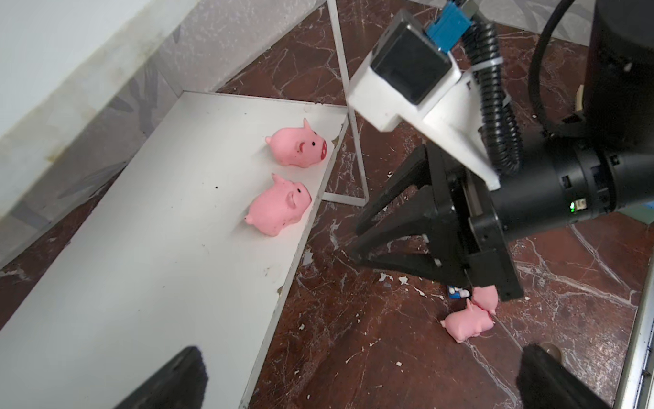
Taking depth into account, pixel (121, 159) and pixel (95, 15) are 58.2 cm apart.
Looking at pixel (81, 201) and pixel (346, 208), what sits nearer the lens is pixel (346, 208).
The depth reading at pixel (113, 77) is 10.1 cm.
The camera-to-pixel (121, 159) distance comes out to 61.4 cm.
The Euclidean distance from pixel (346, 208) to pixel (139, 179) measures 24.0 cm.
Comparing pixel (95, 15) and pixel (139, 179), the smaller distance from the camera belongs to pixel (95, 15).
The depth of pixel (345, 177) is 47.4 cm.
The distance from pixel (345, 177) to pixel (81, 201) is 45.5 cm.
